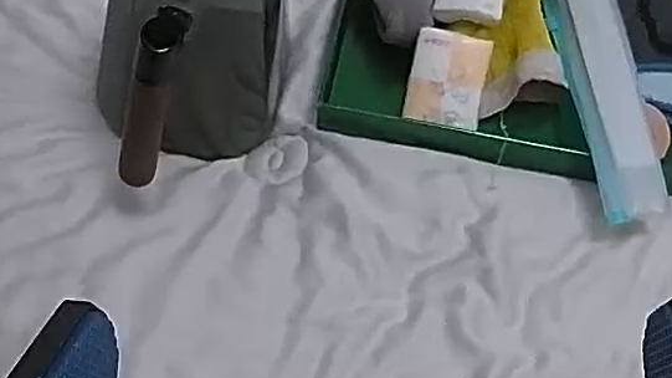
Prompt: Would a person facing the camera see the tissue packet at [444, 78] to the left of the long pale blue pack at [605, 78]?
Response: no

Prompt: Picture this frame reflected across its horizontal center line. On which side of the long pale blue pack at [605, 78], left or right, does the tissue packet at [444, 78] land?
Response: left

